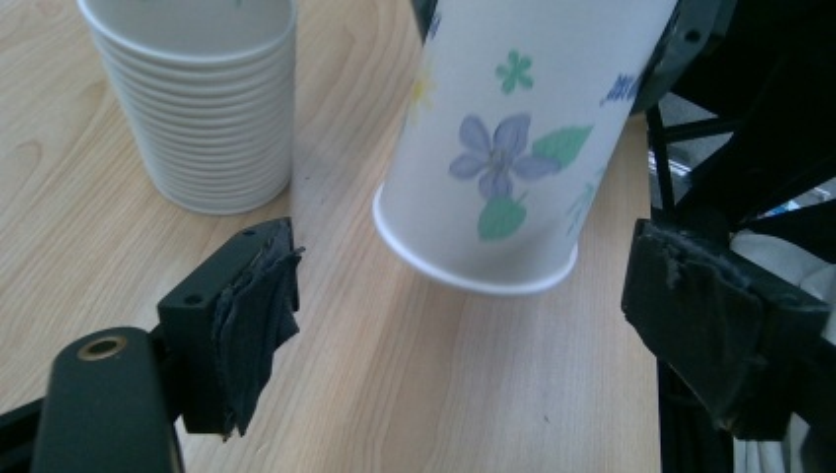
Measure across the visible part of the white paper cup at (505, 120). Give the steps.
Actual size ≈ 5.4 cm
Endpoints: (415, 85), (608, 161)
Apparent size = √((608 - 415)² + (161 - 85)²) = 207 px
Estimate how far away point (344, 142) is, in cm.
26.2
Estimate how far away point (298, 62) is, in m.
0.288
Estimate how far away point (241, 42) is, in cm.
14.4
